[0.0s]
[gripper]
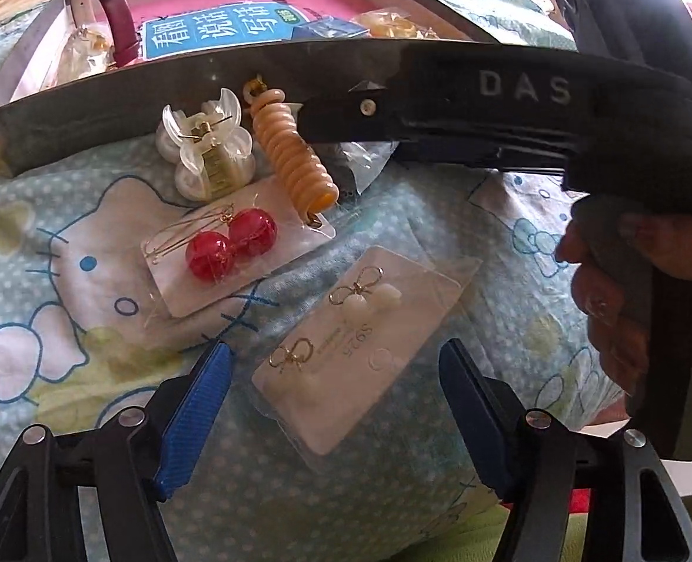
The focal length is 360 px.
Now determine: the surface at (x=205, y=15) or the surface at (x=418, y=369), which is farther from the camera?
The surface at (x=205, y=15)
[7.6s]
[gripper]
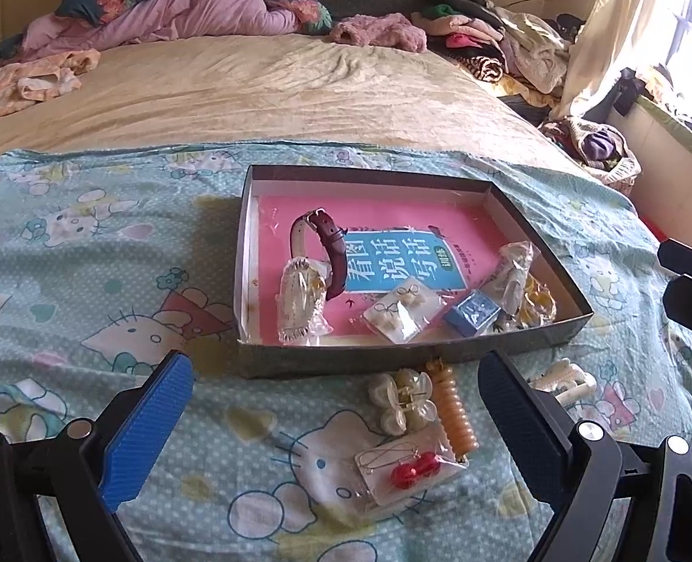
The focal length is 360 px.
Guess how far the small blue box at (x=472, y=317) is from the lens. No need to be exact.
264 mm
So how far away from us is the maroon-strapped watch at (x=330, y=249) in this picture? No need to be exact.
245 mm
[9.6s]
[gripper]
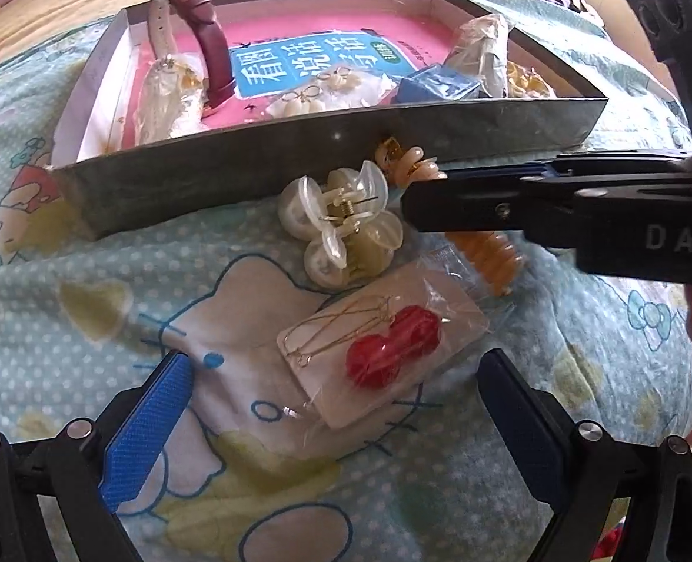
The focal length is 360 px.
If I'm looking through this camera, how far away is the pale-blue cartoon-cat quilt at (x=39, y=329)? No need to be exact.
101 mm
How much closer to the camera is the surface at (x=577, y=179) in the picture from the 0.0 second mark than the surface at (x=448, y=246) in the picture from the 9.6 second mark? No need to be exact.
74 mm
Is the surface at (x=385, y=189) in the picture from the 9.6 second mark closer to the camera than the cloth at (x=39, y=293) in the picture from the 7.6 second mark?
Yes
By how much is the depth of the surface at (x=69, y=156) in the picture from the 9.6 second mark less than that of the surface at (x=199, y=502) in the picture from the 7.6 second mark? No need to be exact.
63 mm
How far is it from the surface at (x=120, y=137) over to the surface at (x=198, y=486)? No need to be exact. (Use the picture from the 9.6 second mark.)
168 mm
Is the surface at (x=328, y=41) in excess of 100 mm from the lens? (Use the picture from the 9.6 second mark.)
Yes
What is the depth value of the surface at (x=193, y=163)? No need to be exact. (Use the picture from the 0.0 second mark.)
121 mm
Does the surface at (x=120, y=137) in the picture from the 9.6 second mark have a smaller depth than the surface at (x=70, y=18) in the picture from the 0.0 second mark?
Yes
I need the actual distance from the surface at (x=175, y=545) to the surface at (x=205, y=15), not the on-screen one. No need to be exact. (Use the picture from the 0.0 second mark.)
317 mm
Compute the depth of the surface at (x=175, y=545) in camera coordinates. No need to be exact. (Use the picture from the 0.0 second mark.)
84 mm
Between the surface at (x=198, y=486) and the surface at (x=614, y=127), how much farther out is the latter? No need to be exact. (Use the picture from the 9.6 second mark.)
124 mm
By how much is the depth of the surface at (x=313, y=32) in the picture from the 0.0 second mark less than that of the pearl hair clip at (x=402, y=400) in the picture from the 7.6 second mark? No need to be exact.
60 mm
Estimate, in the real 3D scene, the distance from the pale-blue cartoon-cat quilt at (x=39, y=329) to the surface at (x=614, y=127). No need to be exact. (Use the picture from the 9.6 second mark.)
385 mm
